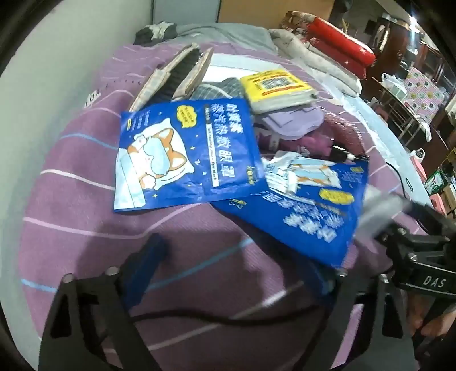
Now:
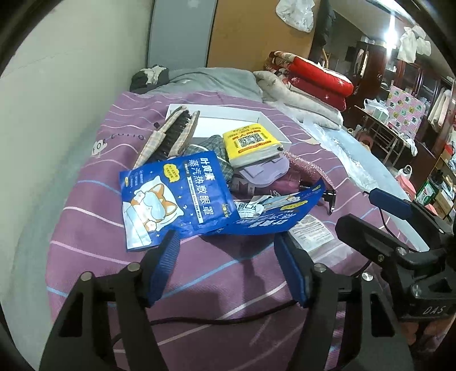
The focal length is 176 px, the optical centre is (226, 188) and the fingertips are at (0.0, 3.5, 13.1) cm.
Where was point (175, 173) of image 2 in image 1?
[192, 117]
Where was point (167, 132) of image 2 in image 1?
[172, 72]
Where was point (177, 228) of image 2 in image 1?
[182, 189]
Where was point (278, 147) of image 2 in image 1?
[312, 93]
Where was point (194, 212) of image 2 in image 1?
[208, 170]
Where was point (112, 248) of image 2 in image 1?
[94, 217]
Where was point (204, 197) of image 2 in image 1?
[225, 152]
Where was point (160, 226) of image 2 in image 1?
[159, 183]
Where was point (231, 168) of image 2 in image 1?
[252, 114]
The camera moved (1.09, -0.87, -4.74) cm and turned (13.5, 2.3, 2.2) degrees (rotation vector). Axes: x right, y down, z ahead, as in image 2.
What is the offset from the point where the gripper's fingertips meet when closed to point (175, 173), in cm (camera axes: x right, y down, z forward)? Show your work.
Same point in image 1: (192, 117)
Lens distortion: too large to triangulate
Estimated depth ≈ 19.1 cm
Right of the camera = (x - centre x) · depth / focal length = (175 - 226) · 19.1 / 176 = -5.5 cm
Down from the camera = (y - centre y) · depth / focal length = (173 - 188) · 19.1 / 176 = -1.6 cm
From the fingertips = (right, down, depth) - fingertips = (-5.5, -1.6, 19.1) - (0.0, 3.5, 13.1) = (-5.5, -5.1, 6.0) cm
Between the fingers? no
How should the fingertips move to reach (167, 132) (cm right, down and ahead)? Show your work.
Same point in image 1: (172, 72)
Lens distortion: too large to triangulate
Estimated depth ≈ 22.8 cm
Right of the camera ≈ -8.2 cm
Down from the camera ≈ -7.8 cm
From the fingertips = (right, down, depth) - fingertips = (-8.2, -7.8, 22.8) - (0.0, 3.5, 13.1) = (-8.2, -11.3, 9.7) cm
Between the fingers? no
